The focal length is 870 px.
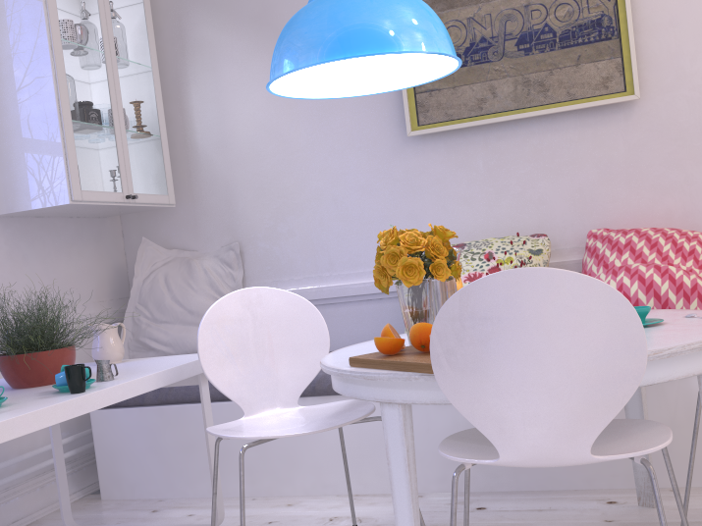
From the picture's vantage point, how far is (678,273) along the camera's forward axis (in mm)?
3172

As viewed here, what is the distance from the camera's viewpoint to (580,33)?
3617 millimetres

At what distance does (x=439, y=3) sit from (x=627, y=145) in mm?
1002

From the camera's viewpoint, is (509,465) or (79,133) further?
(79,133)

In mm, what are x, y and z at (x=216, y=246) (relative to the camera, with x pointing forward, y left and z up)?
(4242, 656, 78)

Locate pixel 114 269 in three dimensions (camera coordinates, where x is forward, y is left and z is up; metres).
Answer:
(4.29, 1.17, -0.03)

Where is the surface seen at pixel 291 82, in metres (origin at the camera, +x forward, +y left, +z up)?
(2.69, 0.18, 0.55)

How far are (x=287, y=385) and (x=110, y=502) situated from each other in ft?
4.23

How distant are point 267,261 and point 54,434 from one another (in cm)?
135

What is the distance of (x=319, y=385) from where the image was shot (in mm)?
3279

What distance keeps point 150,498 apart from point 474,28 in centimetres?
240

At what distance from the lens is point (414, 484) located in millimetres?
2036

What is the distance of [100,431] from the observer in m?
3.62

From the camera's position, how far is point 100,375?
101 inches

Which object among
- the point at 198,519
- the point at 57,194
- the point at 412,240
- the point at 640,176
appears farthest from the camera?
the point at 640,176

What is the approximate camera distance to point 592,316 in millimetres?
1712

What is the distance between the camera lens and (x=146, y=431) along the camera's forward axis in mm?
3555

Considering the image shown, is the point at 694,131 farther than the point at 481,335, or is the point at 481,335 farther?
the point at 694,131

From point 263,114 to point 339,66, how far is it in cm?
140

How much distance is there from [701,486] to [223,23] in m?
2.89

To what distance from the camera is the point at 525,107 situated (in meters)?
3.70

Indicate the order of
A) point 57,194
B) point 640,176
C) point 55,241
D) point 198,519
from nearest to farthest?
point 198,519 → point 57,194 → point 640,176 → point 55,241
